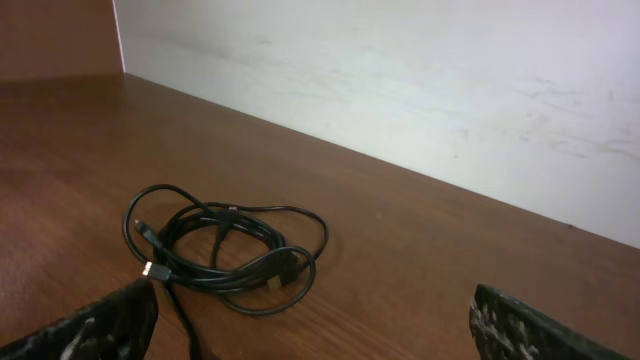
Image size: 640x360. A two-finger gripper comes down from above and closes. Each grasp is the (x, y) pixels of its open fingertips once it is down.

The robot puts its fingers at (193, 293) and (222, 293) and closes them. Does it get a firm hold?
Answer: No

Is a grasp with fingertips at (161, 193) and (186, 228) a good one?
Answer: Yes

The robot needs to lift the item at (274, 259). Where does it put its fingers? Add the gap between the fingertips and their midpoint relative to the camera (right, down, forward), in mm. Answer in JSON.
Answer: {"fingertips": [[207, 244], [230, 245]], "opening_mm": 26, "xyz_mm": [-111, 75, 367]}

